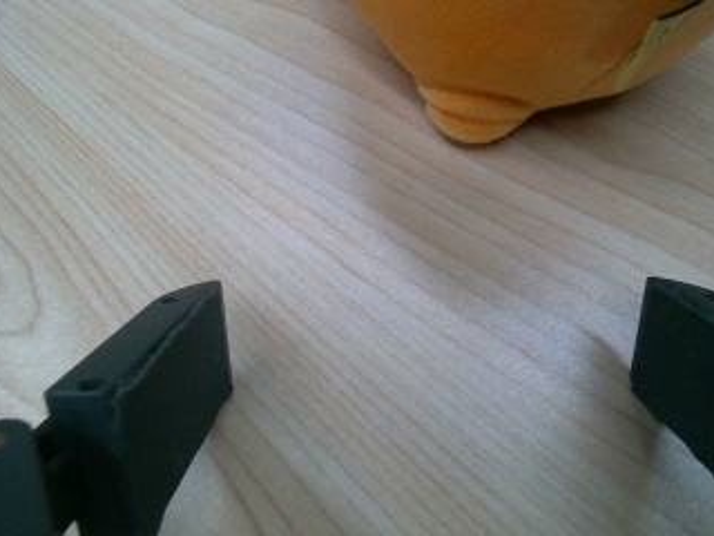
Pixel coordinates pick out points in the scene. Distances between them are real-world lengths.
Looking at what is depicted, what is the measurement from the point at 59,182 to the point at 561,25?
125 millimetres

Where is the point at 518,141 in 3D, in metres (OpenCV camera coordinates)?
(0.044, -0.035, 0.130)

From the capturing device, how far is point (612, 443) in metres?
0.092

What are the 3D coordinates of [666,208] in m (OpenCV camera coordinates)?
(0.078, -0.015, 0.117)

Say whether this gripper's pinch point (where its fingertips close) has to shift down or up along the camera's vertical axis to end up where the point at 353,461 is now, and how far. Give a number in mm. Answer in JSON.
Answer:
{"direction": "down", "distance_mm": 31}

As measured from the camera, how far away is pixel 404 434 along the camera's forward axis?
0.096 metres

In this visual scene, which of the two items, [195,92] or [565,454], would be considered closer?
[565,454]

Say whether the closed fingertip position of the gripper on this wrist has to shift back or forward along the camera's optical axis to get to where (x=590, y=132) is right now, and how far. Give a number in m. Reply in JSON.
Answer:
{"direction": "forward", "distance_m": 0.019}

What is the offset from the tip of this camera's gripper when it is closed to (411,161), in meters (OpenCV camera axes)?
(-0.001, -0.035, 0.017)

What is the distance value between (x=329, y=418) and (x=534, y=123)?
96mm

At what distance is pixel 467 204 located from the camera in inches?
4.77

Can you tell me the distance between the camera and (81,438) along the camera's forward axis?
0.057m

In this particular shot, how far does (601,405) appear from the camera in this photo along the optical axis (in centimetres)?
9.6

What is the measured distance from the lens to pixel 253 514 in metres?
0.090

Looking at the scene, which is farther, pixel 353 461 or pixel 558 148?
pixel 558 148

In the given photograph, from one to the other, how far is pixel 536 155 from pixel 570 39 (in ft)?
0.130

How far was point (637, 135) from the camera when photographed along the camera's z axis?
0.424 feet

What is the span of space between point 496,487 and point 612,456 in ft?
0.078

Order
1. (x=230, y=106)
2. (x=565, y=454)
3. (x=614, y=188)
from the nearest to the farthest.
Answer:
1. (x=565, y=454)
2. (x=614, y=188)
3. (x=230, y=106)

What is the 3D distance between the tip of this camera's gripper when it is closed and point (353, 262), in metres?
0.019

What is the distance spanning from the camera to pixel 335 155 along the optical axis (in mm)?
131

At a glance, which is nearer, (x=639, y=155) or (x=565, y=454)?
(x=565, y=454)

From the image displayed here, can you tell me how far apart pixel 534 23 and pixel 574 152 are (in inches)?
1.88

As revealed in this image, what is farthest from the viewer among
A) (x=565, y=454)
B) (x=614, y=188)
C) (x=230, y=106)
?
(x=230, y=106)

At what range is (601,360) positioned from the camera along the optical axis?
0.100m

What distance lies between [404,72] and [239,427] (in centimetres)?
10.9

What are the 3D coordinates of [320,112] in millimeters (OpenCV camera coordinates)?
(-10, -44, 139)
